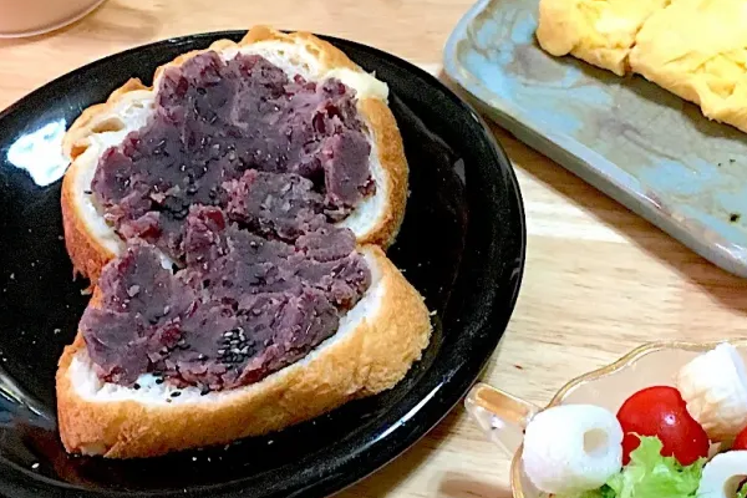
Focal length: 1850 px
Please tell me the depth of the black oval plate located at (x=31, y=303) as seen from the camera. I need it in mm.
610
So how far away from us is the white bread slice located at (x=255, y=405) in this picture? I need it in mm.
552
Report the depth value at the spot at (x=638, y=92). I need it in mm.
652
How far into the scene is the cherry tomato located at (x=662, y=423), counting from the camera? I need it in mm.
515
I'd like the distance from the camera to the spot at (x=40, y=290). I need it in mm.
614
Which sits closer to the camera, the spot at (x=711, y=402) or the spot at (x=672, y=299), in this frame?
spot at (x=711, y=402)
